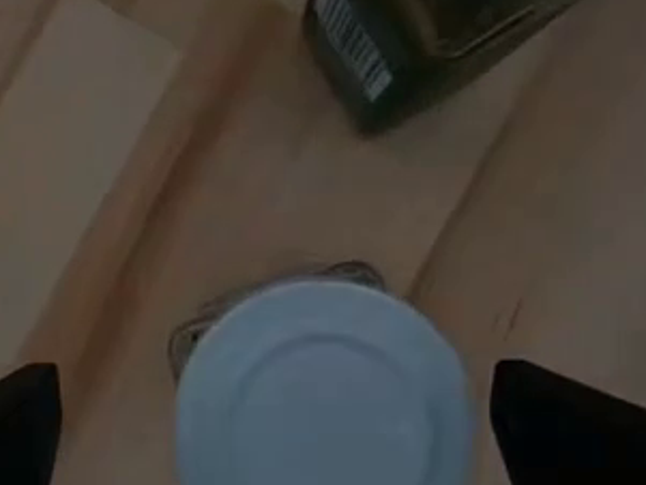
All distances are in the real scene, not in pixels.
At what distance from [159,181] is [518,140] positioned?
10.8 centimetres

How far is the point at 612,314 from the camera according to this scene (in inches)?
8.73

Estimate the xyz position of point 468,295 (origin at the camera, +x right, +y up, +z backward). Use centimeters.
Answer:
(4.3, -1.6, -21.7)

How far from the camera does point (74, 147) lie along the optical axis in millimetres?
204

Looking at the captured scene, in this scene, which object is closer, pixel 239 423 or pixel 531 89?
pixel 239 423

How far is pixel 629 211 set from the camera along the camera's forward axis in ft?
0.733

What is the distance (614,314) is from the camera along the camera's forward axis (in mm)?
222

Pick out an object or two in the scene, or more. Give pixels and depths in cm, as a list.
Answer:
- white-lidded jar (323, 428): 9.5 cm

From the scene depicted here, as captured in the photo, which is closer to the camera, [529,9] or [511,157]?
[529,9]

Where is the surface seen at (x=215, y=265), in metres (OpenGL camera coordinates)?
(-0.033, -0.007, -0.208)

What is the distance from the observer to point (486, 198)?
0.218 meters

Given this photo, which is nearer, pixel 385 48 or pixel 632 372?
pixel 385 48

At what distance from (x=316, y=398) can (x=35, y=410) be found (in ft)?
0.125

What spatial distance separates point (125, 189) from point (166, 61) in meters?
0.041

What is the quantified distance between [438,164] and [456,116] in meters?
0.015

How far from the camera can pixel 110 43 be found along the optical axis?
20.6 centimetres

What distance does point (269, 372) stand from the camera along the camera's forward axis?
0.310 ft

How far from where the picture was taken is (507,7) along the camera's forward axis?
122 mm
